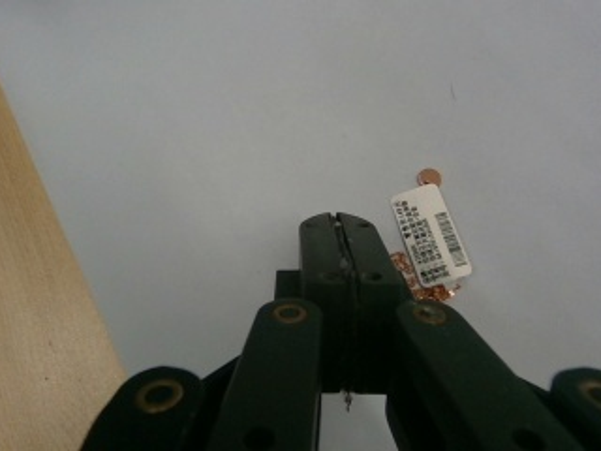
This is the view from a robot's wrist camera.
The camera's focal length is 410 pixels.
Where in the image do you see the grey mat, and how far from the camera (in cm)? 213,123, 14 centimetres
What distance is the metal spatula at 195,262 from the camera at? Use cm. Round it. metal spatula not visible
